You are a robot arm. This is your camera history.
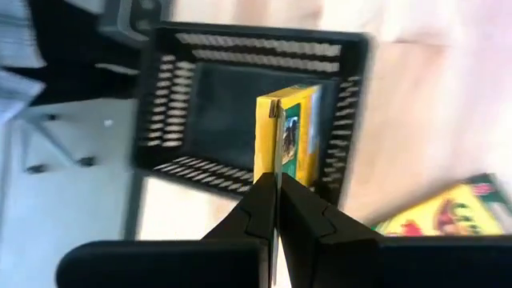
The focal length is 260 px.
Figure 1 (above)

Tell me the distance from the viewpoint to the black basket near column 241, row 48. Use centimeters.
The estimated depth of the black basket near column 241, row 48 from the camera is 19.7 centimeters.
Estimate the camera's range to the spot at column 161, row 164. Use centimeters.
Along the camera's viewing axis, the spot at column 161, row 164 is 20.7 centimeters out.
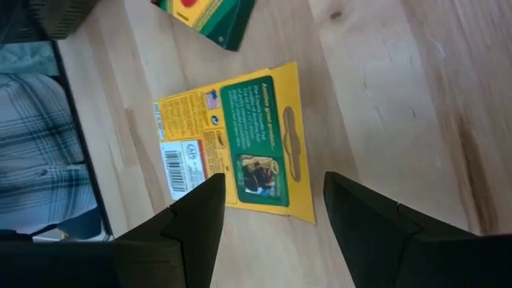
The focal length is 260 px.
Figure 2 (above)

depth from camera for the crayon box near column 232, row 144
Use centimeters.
Looking through the camera, the crayon box near column 232, row 144 is about 14.1 centimeters away.
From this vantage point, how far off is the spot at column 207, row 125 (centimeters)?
The spot at column 207, row 125 sits 14.9 centimeters from the camera.
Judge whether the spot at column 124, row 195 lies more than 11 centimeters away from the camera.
Yep
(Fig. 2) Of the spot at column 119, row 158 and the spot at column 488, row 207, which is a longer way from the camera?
In terms of distance to the camera, between the spot at column 119, row 158 and the spot at column 488, row 207 the larger belongs to the spot at column 119, row 158.
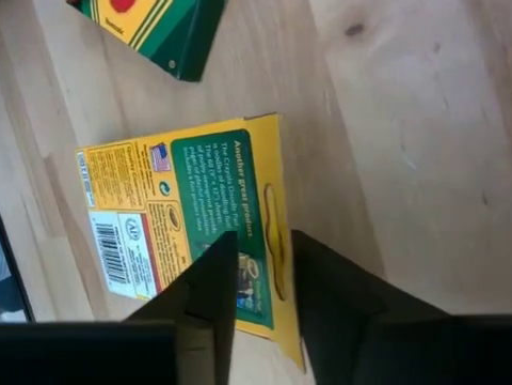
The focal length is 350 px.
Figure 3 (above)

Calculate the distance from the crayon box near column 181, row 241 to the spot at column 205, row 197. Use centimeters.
In the real scene, the crayon box near column 181, row 241 and the spot at column 205, row 197 are separated by 2.2 centimeters, point to point.
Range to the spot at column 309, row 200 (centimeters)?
The distance between the lens and the spot at column 309, row 200 is 10.6 centimeters.
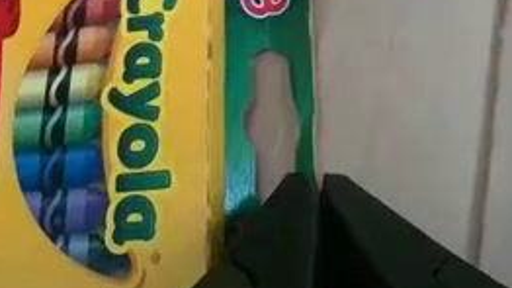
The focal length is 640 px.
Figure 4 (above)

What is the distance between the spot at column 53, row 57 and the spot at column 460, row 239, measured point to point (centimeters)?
The 3D distance between the spot at column 53, row 57 and the spot at column 460, row 239 comes to 8.2 centimeters.
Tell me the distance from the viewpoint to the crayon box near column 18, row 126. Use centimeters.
The camera sees the crayon box near column 18, row 126 at a depth of 11.8 centimeters.
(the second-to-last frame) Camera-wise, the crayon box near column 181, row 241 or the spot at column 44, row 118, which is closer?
Comparing the crayon box near column 181, row 241 with the spot at column 44, row 118, the nearer to the camera is the crayon box near column 181, row 241.
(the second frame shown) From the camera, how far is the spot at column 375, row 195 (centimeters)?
The camera depth at the spot at column 375, row 195 is 8.5 centimeters.
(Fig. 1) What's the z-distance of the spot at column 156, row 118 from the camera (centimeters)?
Relative to the camera, the spot at column 156, row 118 sits at a depth of 21.0 centimeters.
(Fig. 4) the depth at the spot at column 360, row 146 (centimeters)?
The spot at column 360, row 146 sits 12.2 centimeters from the camera.
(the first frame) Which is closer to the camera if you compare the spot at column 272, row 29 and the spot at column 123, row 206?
For the spot at column 272, row 29 versus the spot at column 123, row 206, closer to the camera is the spot at column 272, row 29.
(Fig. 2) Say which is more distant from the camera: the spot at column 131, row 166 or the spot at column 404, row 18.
Of the spot at column 131, row 166 and the spot at column 404, row 18, the more remote from the camera is the spot at column 131, row 166.
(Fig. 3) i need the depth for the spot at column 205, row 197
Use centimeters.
Along the camera's viewing axis, the spot at column 205, row 197 is 11.1 centimeters out.
